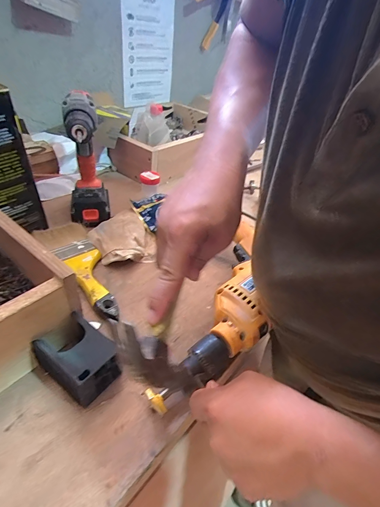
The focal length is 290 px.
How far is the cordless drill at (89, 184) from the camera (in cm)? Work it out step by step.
Opposite edges: (80, 90), (91, 227)
True size ≈ 24.8 cm
Apparent size = √((91 − 80)² + (227 − 90)²) = 137 px
Depth = focal length × true size ÷ apparent size = 290 × 24.8 ÷ 137 = 52.5 cm
